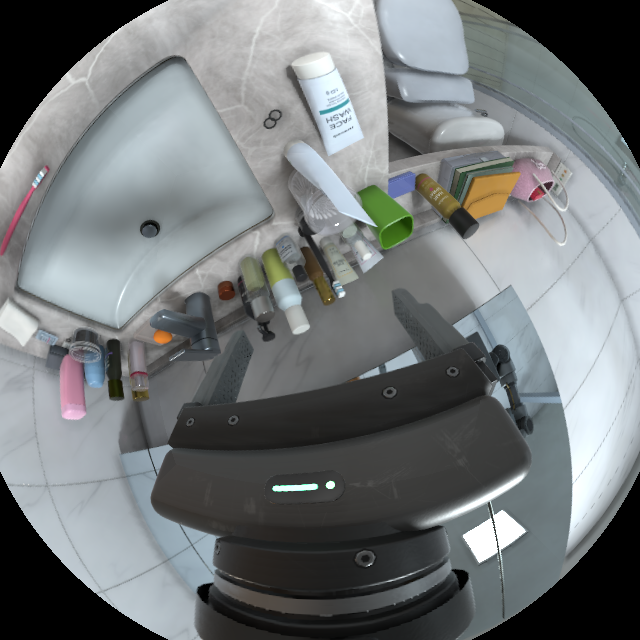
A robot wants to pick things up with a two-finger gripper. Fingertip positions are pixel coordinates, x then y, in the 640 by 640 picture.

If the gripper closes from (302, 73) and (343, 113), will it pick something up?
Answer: No

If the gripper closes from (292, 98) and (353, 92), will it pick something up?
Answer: Yes

